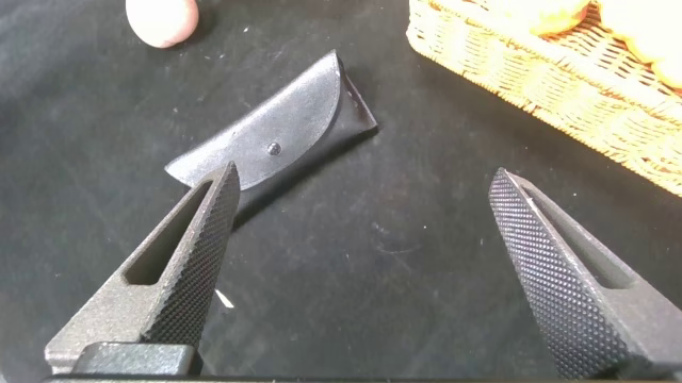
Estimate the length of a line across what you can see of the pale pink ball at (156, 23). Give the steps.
Real size ≈ 6.6 cm
Edge pixels: (130, 23), (196, 23)
Apparent size = 196 - 130 = 66 px
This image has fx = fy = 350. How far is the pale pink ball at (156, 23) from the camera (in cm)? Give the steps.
Depth = focal length · real size / apparent size = 350 · 6.6 / 66 = 35.0 cm
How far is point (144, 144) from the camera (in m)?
0.340
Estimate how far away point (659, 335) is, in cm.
7.1
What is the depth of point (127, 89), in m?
0.367
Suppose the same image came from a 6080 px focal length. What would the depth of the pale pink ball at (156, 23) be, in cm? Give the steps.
Depth = focal length · real size / apparent size = 6080 · 6.6 / 66 = 608.0 cm
